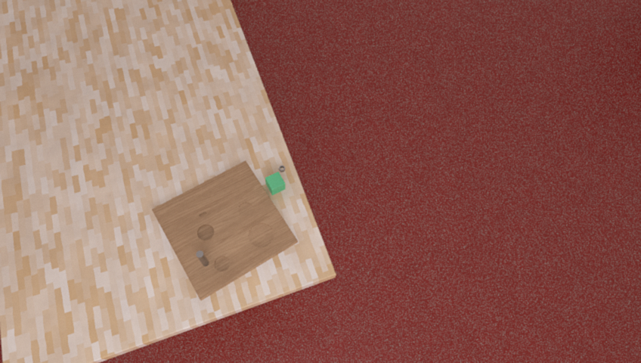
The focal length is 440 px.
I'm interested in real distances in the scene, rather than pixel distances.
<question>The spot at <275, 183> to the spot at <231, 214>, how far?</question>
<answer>11 centimeters.</answer>
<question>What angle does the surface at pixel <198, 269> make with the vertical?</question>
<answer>89°.</answer>
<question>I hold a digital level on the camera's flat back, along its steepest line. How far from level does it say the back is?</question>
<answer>25°.</answer>
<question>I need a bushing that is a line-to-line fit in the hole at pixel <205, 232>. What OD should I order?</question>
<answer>3 centimeters.</answer>
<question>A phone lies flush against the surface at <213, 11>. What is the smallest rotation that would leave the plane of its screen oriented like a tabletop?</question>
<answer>0°.</answer>
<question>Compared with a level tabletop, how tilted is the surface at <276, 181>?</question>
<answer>0°.</answer>
